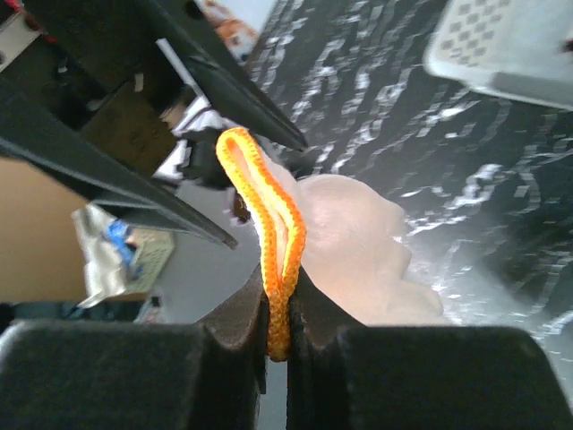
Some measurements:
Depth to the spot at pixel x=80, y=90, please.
About 17 cm.
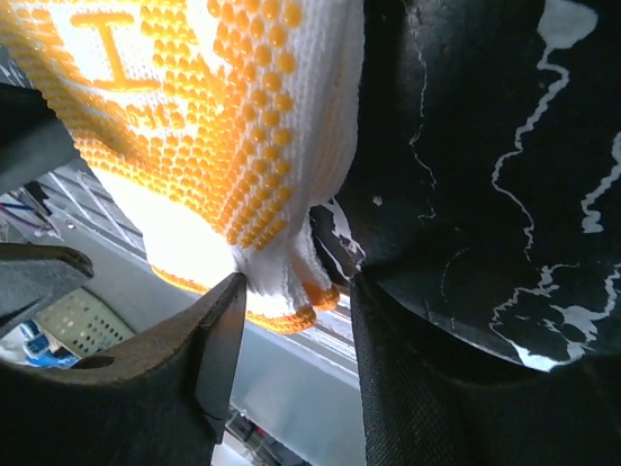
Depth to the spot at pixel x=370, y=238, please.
About 13 cm.
